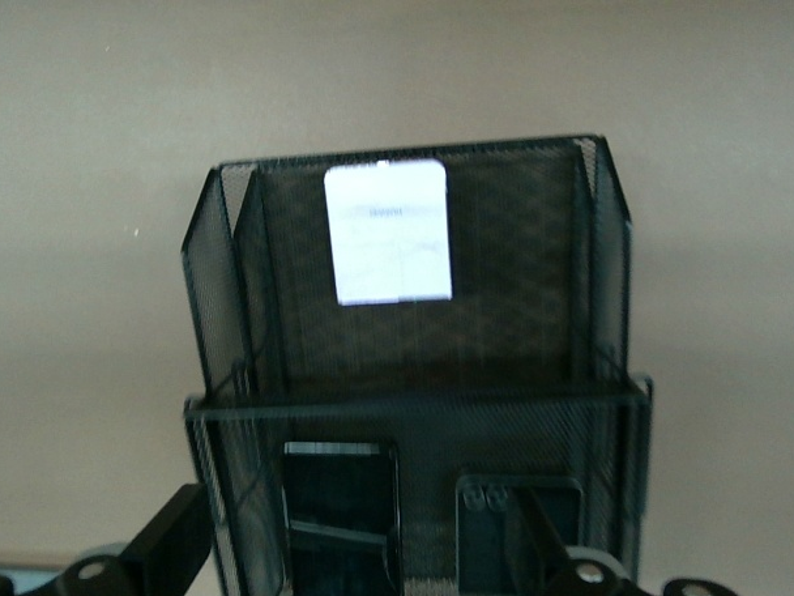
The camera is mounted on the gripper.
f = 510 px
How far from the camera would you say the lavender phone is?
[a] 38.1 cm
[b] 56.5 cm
[a] 38.1 cm
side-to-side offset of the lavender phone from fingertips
0.7 cm right
